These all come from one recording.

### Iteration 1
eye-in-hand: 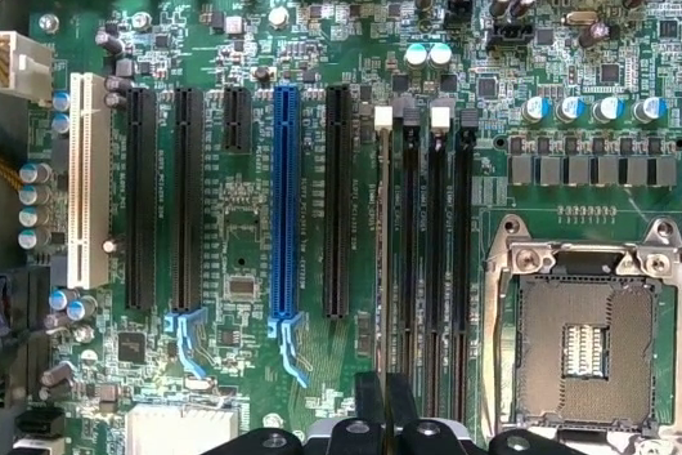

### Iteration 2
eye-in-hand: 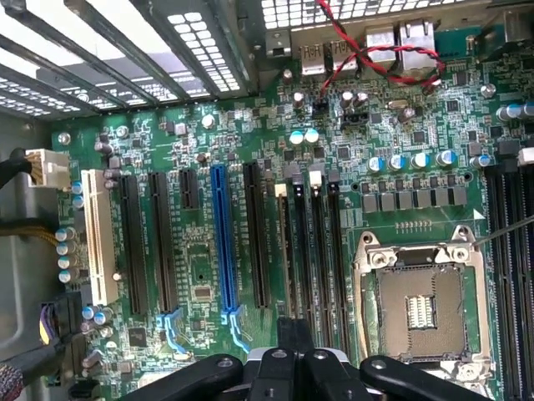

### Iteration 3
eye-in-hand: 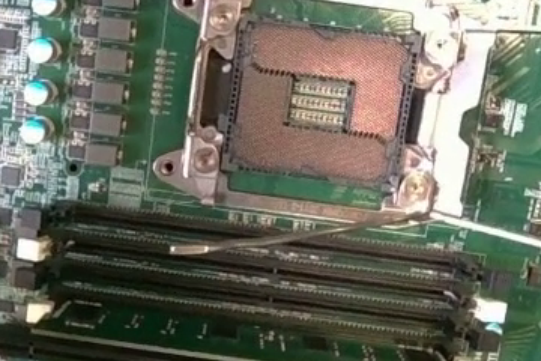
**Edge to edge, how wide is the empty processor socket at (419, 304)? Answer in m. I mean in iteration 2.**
Maybe 0.049m.

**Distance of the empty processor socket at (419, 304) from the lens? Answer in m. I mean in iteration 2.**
It's 0.200m away.

